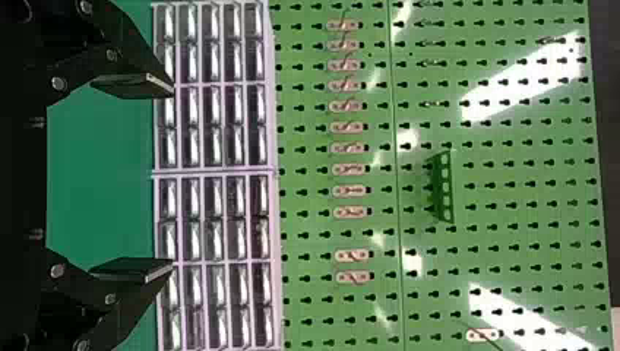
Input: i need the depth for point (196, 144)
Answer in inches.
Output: 23.0 in
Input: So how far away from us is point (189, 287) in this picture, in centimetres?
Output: 57.0 cm
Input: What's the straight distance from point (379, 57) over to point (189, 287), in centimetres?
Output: 64.6 cm
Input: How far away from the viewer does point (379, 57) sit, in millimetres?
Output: 753 mm
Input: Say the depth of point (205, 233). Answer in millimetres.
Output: 573 mm
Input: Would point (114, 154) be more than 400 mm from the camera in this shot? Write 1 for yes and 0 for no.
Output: 1
